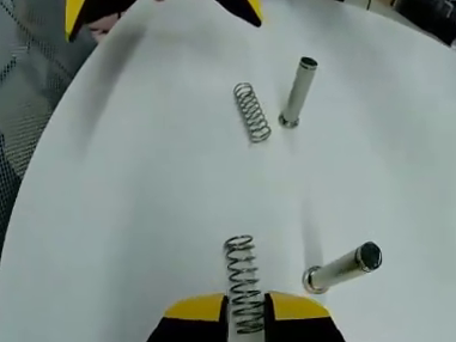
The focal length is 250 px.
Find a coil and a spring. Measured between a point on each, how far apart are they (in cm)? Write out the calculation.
Coil: pixel (247, 305), depth ≈ 12.0 cm
Spring: pixel (257, 128), depth ≈ 18.0 cm
Difference across the image ≈ 10.3 cm
Depth difference = 18.0 - 12.0 = 6.0 cm
Straight-line distance = √(difference across the image² + depth difference²) = √(10.3² + 6.0²) = 11.9 cm
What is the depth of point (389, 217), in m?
0.16
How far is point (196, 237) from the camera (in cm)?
13.7
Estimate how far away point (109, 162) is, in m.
0.16
